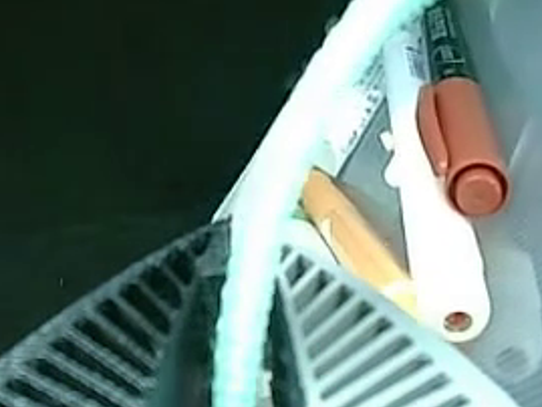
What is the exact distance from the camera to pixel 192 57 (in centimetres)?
34.4

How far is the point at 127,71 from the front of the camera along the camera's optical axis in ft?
1.138

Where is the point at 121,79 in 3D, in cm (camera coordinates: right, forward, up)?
(-5.7, 34.8, 4.7)

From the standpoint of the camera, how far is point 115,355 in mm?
108

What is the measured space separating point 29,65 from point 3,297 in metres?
0.088

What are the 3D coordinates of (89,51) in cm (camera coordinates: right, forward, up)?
(-6.9, 34.4, 5.8)

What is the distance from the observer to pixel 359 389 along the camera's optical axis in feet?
0.331

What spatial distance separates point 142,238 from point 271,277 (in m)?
0.238

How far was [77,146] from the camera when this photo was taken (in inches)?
13.88

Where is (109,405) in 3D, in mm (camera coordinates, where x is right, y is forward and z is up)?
(-17, 101, -21)

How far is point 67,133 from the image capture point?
1.155ft

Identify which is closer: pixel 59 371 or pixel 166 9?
pixel 59 371

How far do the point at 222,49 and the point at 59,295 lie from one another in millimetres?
111

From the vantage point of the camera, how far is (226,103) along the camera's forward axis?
34.4 cm

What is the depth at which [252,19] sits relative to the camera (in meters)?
0.340

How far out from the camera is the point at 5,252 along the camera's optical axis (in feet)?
1.174

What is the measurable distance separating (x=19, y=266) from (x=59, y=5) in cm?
10.1

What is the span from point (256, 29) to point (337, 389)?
0.835 ft
